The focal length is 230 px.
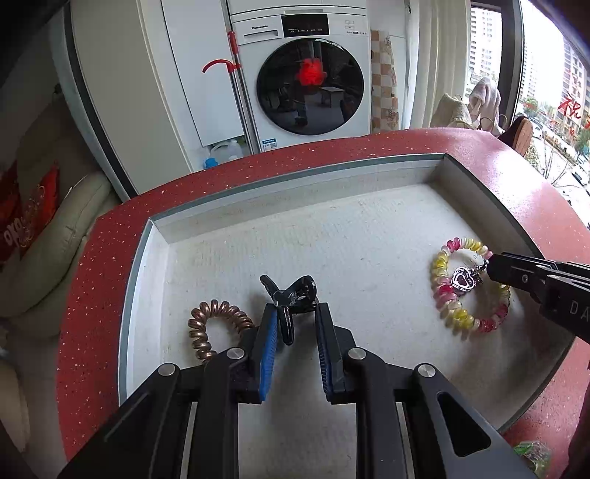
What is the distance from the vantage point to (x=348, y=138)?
0.285 m

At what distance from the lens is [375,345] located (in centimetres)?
11.6

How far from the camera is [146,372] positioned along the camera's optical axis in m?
0.105

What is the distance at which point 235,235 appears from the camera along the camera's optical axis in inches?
7.22

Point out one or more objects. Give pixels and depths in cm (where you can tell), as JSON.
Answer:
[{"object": "bronze coil tie", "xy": [213, 327]}, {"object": "black hair clip", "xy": [288, 294], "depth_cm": 11.9}, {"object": "grey tray", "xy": [295, 184], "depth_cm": 17.7}]

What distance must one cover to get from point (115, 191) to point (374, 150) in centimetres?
98.6

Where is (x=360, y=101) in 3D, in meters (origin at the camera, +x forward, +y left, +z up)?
(0.909, -0.311, 0.740)

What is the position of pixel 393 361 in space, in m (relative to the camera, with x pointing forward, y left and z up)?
(0.109, -0.054, -0.061)

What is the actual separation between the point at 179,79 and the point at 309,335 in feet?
3.535

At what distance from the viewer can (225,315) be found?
5.09 inches

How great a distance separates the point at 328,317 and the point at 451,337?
84 mm

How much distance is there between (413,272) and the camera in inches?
5.59

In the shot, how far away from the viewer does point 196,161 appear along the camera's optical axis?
82.5cm

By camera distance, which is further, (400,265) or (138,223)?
(138,223)

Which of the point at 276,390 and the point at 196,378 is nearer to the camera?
the point at 196,378

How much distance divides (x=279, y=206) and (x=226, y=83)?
93.8 cm

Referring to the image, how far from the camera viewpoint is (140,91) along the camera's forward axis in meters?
0.448

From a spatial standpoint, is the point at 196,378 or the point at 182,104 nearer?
the point at 196,378
